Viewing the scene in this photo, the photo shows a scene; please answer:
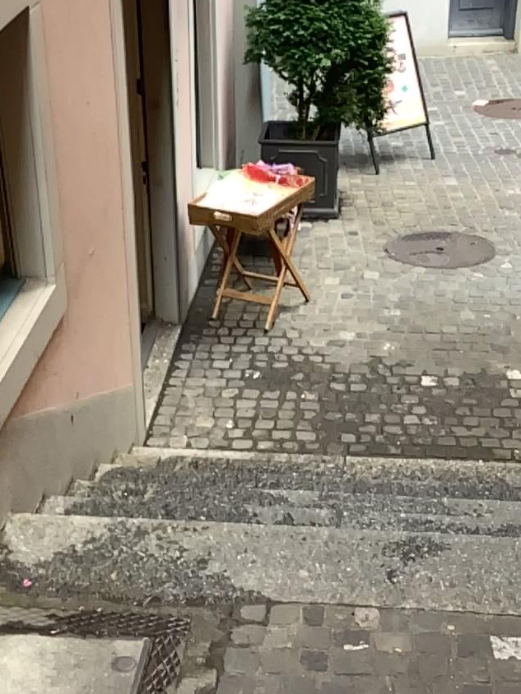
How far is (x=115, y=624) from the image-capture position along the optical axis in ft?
11.9

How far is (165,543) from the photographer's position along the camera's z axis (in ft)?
13.0

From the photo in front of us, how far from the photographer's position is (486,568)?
3.84 metres

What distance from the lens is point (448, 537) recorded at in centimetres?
399

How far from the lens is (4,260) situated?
4075mm

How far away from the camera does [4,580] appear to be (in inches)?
150

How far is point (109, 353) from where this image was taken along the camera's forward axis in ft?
15.8
